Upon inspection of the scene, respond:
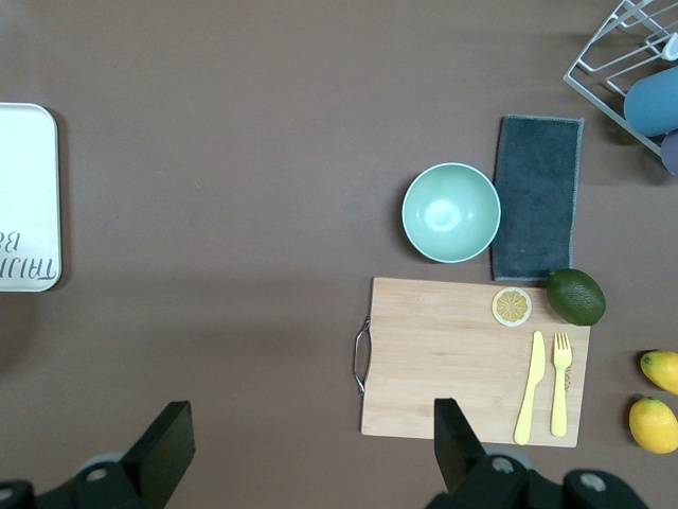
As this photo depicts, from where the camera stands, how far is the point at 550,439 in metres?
0.61

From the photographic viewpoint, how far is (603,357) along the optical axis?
2.006 feet

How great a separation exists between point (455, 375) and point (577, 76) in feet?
1.53

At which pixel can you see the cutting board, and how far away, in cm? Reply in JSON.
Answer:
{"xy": [471, 355], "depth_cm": 59.7}

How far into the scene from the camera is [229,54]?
573 mm

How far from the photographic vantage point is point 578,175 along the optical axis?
59.2 centimetres

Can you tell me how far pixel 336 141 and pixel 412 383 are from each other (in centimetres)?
36.7

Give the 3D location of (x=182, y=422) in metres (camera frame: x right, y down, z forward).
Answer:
(-0.054, 0.057, 0.140)

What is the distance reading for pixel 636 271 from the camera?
604 mm

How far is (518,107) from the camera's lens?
0.58 m

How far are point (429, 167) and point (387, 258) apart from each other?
144 mm

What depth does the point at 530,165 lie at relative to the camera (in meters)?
0.59

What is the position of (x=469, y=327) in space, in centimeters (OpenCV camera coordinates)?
(18.7, 10.3, 59.5)

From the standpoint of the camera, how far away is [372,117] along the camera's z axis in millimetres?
582

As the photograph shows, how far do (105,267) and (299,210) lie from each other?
0.29 metres
